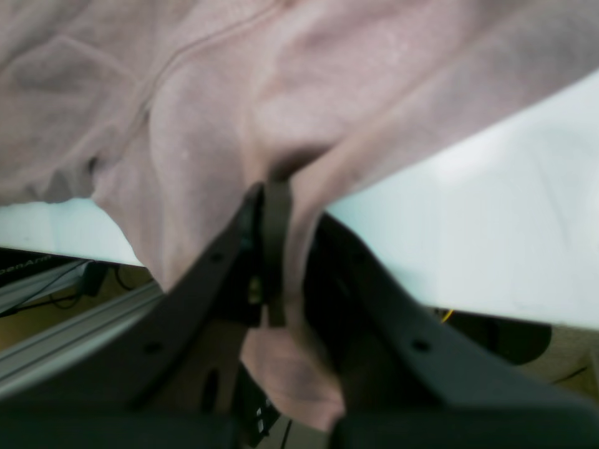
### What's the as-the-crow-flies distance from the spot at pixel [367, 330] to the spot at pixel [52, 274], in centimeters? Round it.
122 centimeters.

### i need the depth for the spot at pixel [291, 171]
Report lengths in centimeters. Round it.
12 centimeters.

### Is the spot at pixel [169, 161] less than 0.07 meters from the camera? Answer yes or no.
No.

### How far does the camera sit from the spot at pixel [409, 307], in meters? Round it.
0.07 meters.

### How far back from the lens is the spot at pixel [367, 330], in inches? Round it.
3 inches.

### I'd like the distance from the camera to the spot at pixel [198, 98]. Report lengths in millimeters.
143 millimeters.

